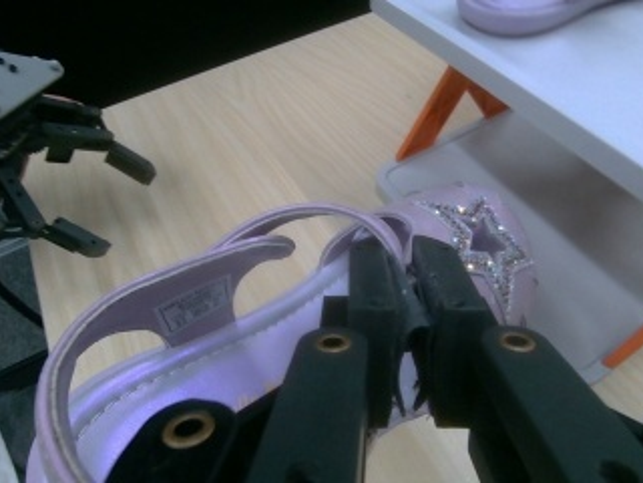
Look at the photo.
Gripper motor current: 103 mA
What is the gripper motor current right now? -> The gripper motor current is 103 mA.
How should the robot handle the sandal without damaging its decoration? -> Hold it gently by the strap and keep the gripper from scraping the sparkly star.
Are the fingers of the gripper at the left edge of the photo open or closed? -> Open
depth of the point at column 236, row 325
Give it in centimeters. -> 16.0 centimeters.
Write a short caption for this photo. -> Robot gripper holding a child's lilac sandal
